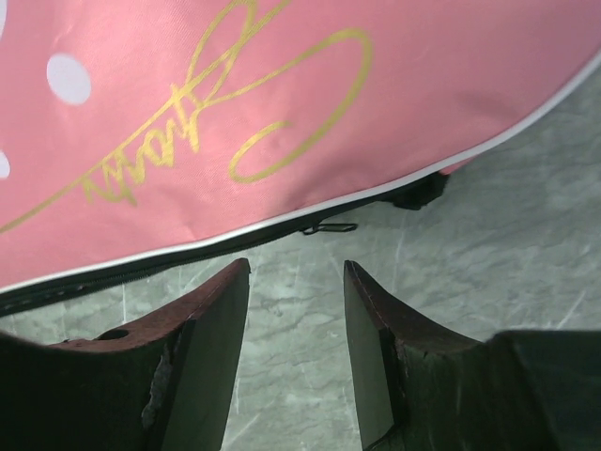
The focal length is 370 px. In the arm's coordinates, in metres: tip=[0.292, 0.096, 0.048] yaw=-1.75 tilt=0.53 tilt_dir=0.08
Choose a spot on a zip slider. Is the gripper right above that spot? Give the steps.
Zip slider: pixel (332, 227)
Where the gripper would land: (309, 232)
Offset right in the image ≈ 0.012 m
Offset up in the image ≈ 0.003 m
Image right, in the arm's axes = (cos(yaw), sin(yaw)) = (cos(-1.75), sin(-1.75)) = (-0.178, -0.984)
Image up, in the arm's axes = (-sin(yaw), cos(yaw)) = (0.984, -0.178)
Move = offset right × image right + offset up × image up = 0.012 × (-0.178, -0.984) + 0.003 × (0.984, -0.178) = (0.001, -0.012) m
New position = tip + move = (0.292, 0.096) + (0.001, -0.012) = (0.293, 0.084) m
Length of the move = √(0.001² + (-0.012)²) = 0.012 m
Lined up (within 0.02 m)? 0.012 < 0.02, so yes
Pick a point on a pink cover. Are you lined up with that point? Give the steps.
Pink cover: pixel (165, 124)
Where the gripper would land: (309, 232)
Offset right in the image ≈ -0.049 m
Offset up in the image ≈ 0.056 m
Image right, in the arm's axes = (cos(yaw), sin(yaw)) = (cos(-1.75), sin(-1.75)) = (-0.178, -0.984)
Image up, in the arm's axes = (-sin(yaw), cos(yaw)) = (0.984, -0.178)
Move = offset right × image right + offset up × image up = -0.049 × (-0.178, -0.984) + 0.056 × (0.984, -0.178) = (0.064, 0.038) m
New position = tip + move = (0.292, 0.096) + (0.064, 0.038) = (0.356, 0.134) m
Length of the move = √(0.064² + 0.038²) = 0.074 m
Lined up (within 0.02 m)? 0.074 ≥ 0.02, so no
